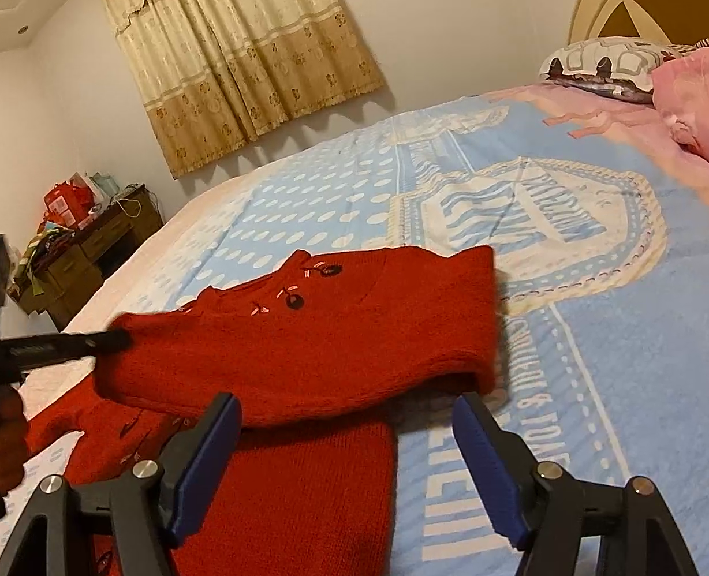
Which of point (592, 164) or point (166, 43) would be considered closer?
point (592, 164)

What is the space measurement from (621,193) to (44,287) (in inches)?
89.73

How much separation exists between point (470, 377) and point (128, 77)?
2.791 metres

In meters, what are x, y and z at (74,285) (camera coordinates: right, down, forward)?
(-1.552, -0.032, 1.525)

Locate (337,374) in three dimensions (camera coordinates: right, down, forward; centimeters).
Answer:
(-1.1, 5.4, 21.7)

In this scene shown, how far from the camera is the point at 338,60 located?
1733 millimetres

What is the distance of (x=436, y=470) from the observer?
15.7 centimetres

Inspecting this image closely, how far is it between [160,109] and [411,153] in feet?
6.883

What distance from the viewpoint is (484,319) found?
0.206 m

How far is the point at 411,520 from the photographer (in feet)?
0.444

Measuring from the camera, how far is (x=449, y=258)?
1.014ft

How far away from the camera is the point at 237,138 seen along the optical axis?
79.30 inches

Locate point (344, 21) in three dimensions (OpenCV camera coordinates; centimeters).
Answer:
(-4.3, -151.1, 159.4)

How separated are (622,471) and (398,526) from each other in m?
0.106

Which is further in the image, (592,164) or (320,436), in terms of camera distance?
(592,164)

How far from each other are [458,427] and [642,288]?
0.664ft

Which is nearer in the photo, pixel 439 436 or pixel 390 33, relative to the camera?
pixel 439 436

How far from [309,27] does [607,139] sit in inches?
73.20

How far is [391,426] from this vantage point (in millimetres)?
189

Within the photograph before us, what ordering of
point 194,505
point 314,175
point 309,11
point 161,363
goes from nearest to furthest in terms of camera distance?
point 194,505 < point 161,363 < point 314,175 < point 309,11

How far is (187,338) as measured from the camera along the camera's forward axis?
259mm

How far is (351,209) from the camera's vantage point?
0.518 m

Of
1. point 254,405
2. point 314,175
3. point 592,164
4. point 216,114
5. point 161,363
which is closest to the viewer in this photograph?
point 254,405
